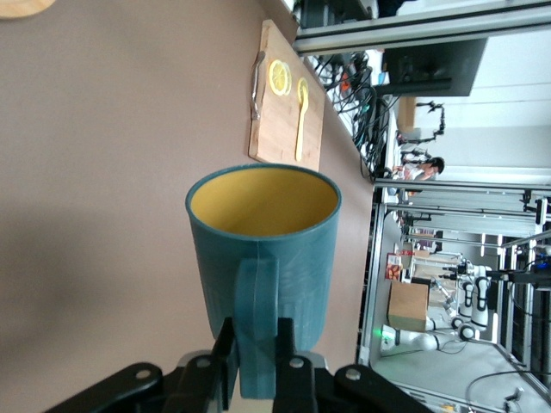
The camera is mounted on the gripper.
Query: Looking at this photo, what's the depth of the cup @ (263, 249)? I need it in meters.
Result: It's roughly 0.141 meters from the lens.
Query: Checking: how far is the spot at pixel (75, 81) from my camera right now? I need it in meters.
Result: It's about 0.281 meters away.
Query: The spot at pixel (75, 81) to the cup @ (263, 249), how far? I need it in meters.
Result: They're about 0.252 meters apart.
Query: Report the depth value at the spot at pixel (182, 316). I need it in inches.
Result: Around 17.0 inches.
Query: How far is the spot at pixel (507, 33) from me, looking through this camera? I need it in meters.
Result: Somewhere near 0.548 meters.
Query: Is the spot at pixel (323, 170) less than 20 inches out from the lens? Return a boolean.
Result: False
